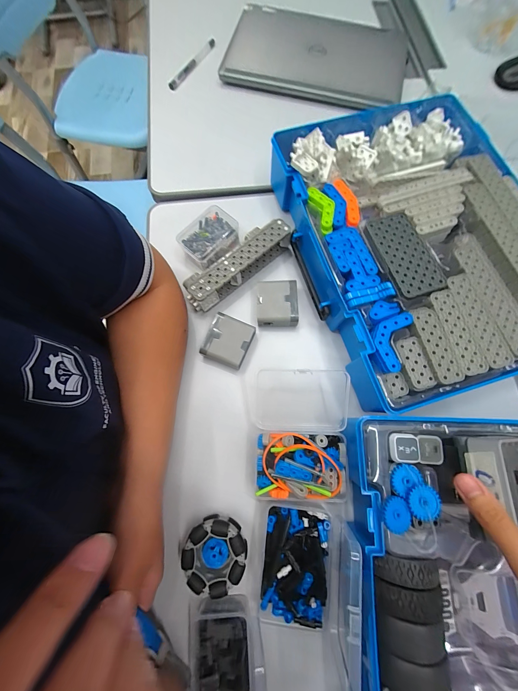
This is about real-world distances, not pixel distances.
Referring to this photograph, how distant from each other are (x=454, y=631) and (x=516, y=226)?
0.414 metres

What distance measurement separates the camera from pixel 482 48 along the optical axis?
42.2cm

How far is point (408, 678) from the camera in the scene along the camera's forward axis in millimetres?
183

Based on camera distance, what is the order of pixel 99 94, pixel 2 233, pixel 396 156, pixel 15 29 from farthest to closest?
pixel 99 94 → pixel 15 29 → pixel 396 156 → pixel 2 233

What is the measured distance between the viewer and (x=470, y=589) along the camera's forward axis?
24.5cm

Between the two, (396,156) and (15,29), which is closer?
(396,156)

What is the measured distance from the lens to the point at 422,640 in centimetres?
18.7

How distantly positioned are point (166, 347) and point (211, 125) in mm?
779

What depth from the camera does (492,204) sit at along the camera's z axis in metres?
0.282

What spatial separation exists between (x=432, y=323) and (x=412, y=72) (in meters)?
0.461

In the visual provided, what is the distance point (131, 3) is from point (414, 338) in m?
2.070

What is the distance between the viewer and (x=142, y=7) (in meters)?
1.195

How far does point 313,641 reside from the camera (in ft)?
0.792

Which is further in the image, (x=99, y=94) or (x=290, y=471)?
(x=99, y=94)

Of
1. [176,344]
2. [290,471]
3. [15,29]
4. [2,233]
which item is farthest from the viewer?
[15,29]

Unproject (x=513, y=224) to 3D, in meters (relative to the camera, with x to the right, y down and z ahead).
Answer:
(0.281, -0.133, 0.276)

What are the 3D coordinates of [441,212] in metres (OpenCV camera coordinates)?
(0.206, -0.150, 0.282)

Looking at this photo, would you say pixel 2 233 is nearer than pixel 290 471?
Yes

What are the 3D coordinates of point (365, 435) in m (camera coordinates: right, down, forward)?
(0.122, 0.102, 0.285)

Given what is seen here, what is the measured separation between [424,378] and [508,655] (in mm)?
260

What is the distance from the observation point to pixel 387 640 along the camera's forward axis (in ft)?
0.632

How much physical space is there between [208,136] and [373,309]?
0.834 meters

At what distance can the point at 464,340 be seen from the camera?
0.246 metres
